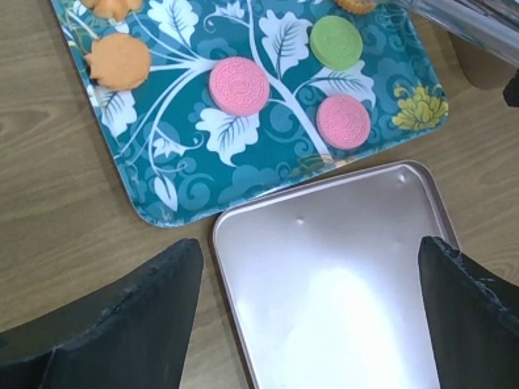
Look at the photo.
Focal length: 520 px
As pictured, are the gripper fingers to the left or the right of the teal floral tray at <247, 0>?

right

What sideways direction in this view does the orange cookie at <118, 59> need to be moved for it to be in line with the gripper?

right

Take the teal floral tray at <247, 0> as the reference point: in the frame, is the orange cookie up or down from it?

down

